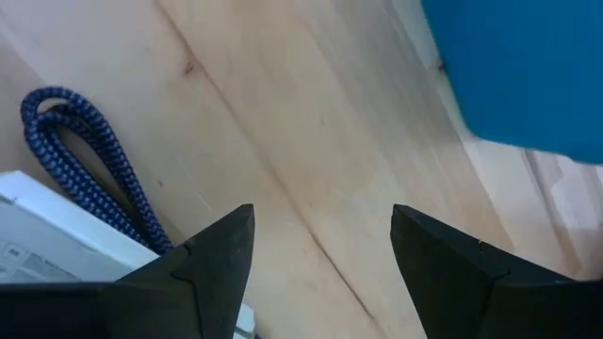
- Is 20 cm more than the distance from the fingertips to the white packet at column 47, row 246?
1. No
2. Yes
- 2
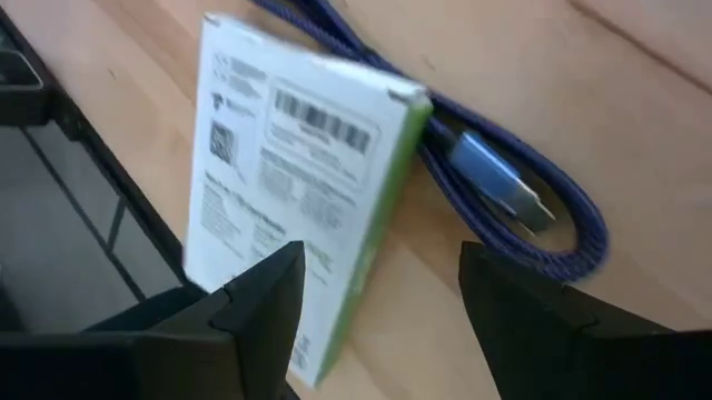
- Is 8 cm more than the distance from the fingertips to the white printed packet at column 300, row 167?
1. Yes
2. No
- 1
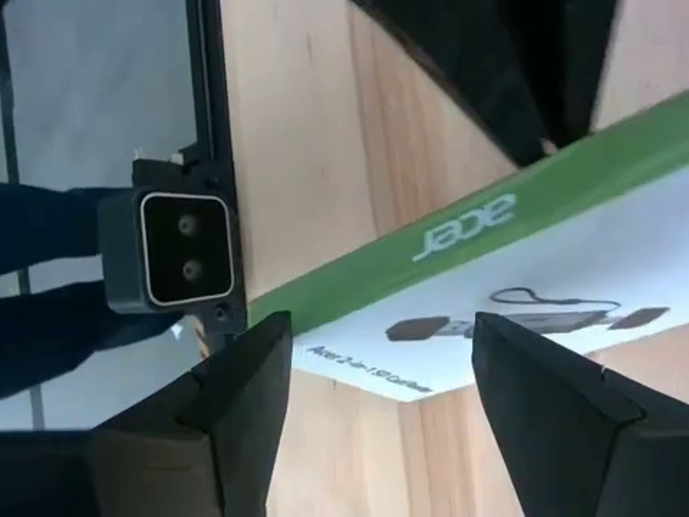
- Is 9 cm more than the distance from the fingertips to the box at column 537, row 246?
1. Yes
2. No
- 1
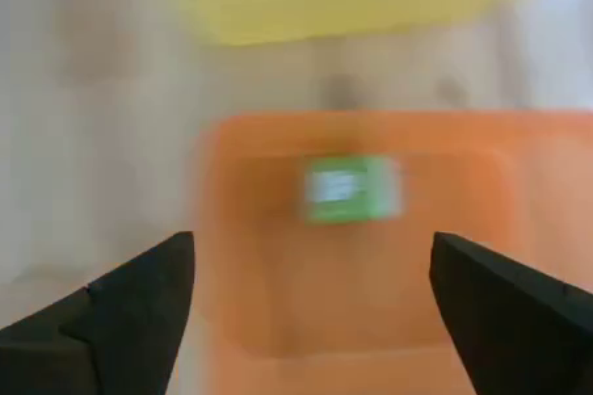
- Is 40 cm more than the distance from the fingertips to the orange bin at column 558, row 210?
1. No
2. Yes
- 2
